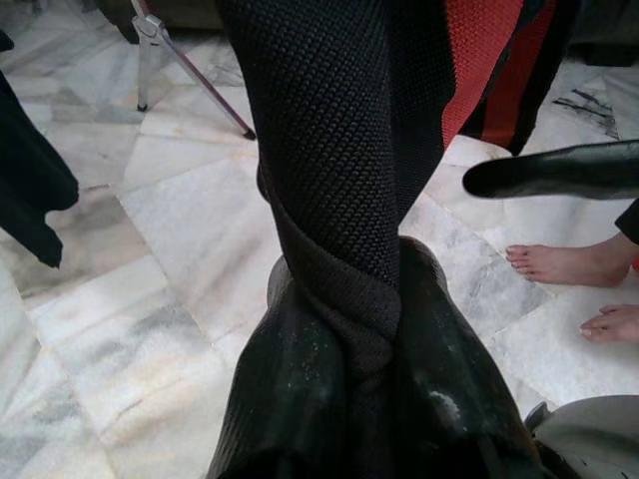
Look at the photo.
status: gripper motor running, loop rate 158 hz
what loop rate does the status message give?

the loop rate is 158 hz.

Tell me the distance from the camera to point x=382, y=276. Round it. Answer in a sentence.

It's 6 cm away.

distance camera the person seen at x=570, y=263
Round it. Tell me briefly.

Close to 87 cm.

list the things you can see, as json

["gripper fingers", "black and red fabric", "bare feet", "marble-look tiled floor", "metal stand legs", "dark cloth at the left edge", "dark rounded object at the right edge"]

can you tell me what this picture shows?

a dark two-fingered gripper is holding a piece of black and red fabric above a marble-look tiled floor, with someone's bare feet off to the right.

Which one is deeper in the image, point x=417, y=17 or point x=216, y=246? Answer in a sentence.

The farther one is point x=216, y=246.

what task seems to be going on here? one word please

grasping

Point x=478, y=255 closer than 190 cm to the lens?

yes

